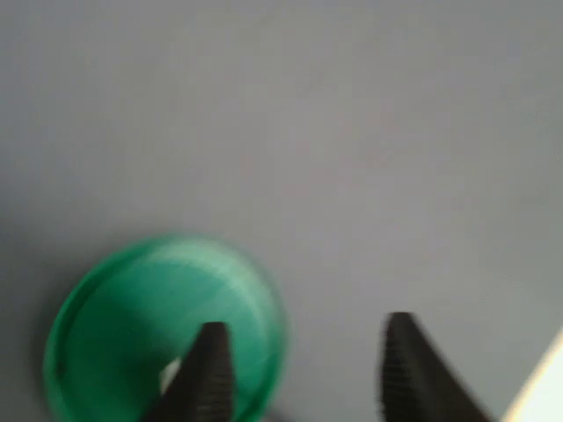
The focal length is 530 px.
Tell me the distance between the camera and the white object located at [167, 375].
20.4 centimeters
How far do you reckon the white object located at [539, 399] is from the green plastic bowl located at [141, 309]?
19.3 centimeters
